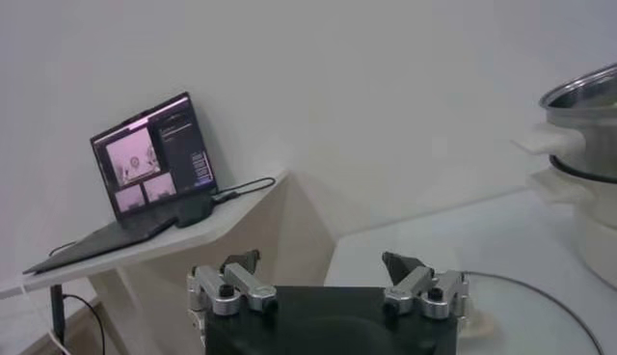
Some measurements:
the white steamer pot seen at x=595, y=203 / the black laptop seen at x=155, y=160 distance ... 86.8 centimeters.
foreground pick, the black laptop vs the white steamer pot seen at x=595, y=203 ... The white steamer pot.
